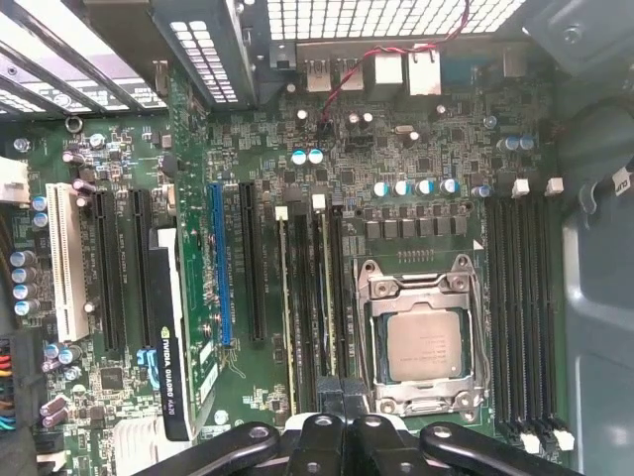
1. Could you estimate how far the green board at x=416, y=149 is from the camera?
It's 23.2 cm away.
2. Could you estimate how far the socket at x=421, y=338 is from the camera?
It's 22.9 cm away.
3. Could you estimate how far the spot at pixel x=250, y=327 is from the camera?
It's 22.6 cm away.
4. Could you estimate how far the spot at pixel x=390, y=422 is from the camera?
It's 11.2 cm away.
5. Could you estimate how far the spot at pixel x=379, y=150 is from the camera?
It's 23.1 cm away.
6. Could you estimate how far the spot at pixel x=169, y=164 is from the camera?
It's 16.2 cm away.
